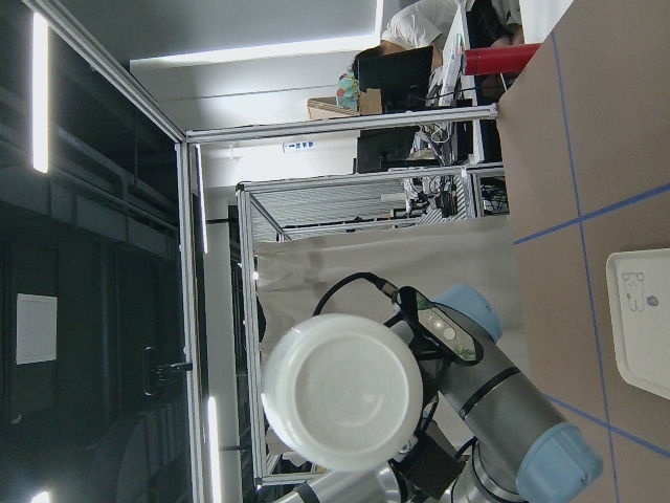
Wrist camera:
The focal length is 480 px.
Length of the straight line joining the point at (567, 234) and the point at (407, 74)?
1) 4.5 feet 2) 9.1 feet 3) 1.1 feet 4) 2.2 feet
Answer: 1
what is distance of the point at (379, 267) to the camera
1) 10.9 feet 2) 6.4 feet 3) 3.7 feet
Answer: 2
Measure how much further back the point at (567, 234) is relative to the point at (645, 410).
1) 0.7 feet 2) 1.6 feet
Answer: 1
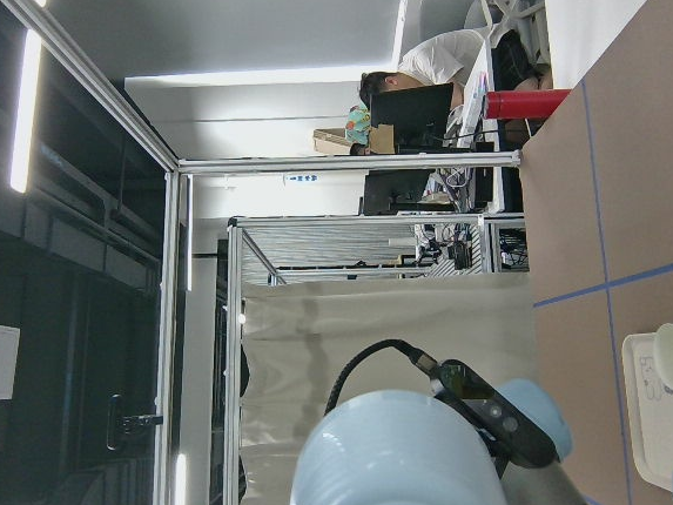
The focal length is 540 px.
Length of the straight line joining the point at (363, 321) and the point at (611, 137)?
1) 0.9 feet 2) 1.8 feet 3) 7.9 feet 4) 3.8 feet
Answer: 4
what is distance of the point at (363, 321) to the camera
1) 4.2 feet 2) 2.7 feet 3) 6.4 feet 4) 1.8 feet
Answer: 3
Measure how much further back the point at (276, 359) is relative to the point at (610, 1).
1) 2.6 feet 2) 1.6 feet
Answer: 1
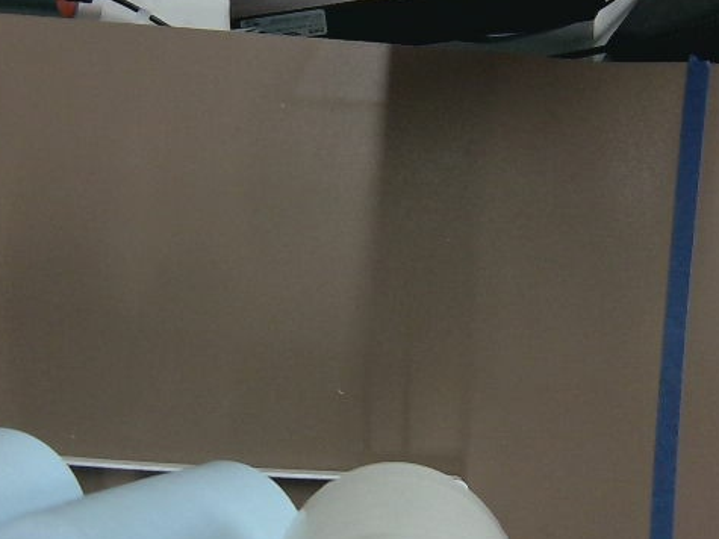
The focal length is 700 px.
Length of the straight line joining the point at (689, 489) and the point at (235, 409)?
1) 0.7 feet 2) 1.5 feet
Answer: 1
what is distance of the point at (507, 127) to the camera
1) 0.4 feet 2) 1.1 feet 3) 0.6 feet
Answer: 2
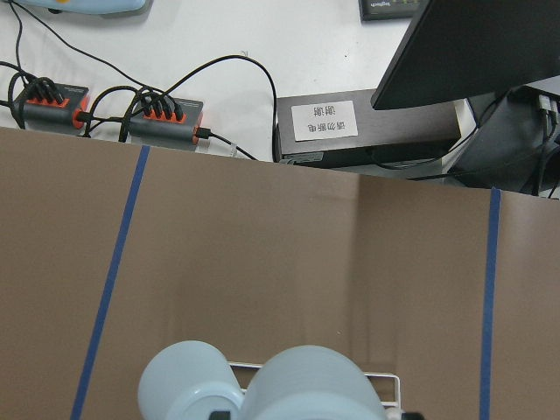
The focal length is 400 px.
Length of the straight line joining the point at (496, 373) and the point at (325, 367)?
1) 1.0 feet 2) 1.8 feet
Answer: 1
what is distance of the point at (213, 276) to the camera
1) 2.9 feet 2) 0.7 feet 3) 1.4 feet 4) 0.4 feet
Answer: 3
